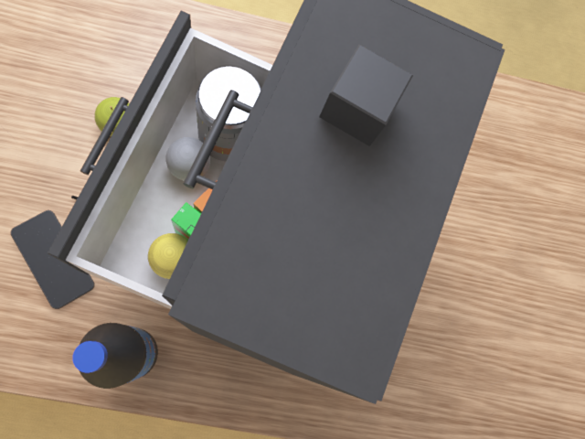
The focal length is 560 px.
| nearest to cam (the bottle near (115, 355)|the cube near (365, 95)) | The cube. |
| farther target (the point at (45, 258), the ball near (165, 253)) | The point at (45, 258). |
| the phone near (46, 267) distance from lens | 0.839 metres. |
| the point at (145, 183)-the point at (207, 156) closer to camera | The point at (207, 156). |
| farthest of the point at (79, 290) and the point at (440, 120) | The point at (79, 290). |
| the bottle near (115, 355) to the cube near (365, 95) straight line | 0.393 metres. |
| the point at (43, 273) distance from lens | 0.837 metres. |
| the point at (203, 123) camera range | 0.655 metres. |
